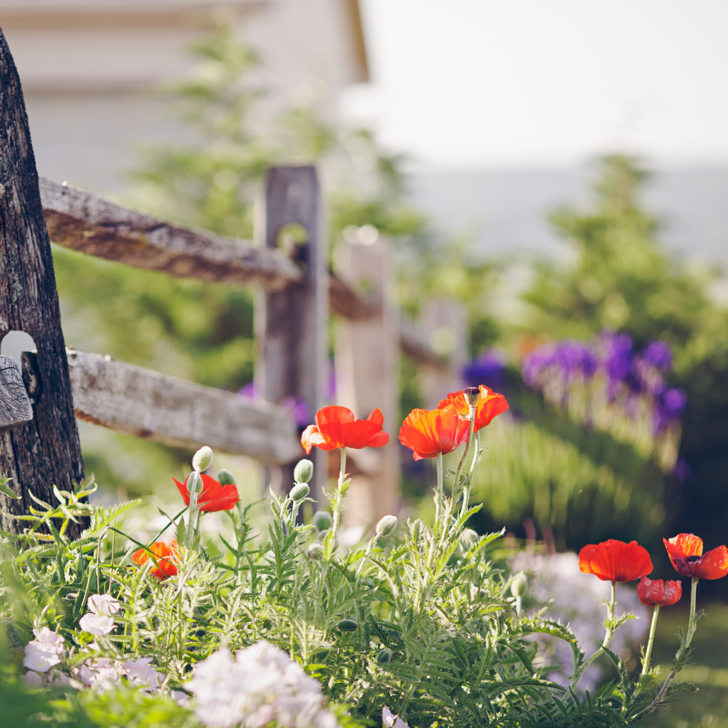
Input: How far apart, point to point, are the purple flower cluster @ (x=612, y=371) and the background tree @ (x=703, y=369)? Give it in metres. Leave out the unit.
Output: 0.77
Input: Check whether the distance from the camera to the background tree @ (x=703, y=369) exceeds 2 meters. Yes or no?
Output: yes
Input: Which is farther away in this picture, the purple flower cluster @ (x=612, y=371) or the wooden plank @ (x=2, y=247)?
Output: purple flower cluster
Input: Estimate the camera's range to pixel (x=308, y=618). Give it in metres. Leave out the unit.
Output: 1.50
Input: From the camera, how far is pixel (x=537, y=528)? Give it in metres. Leave out the unit.
Output: 3.45
